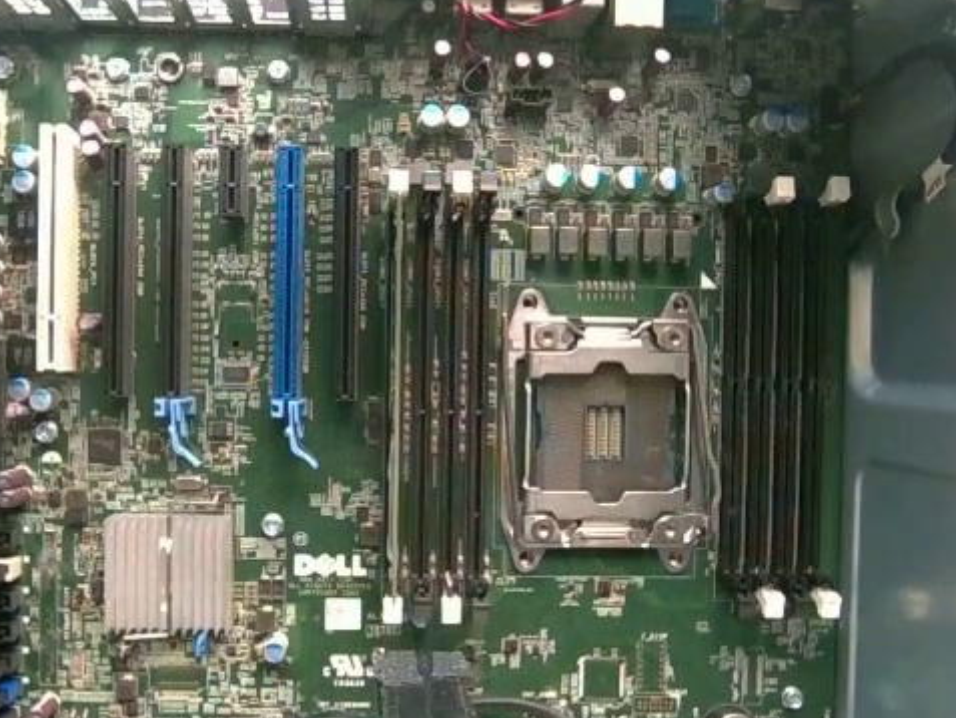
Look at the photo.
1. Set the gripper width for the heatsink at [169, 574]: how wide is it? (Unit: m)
Roughly 0.045 m.
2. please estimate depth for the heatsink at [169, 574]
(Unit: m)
It's about 0.280 m away.
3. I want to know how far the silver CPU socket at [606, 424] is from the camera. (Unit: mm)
Somewhere near 290 mm.
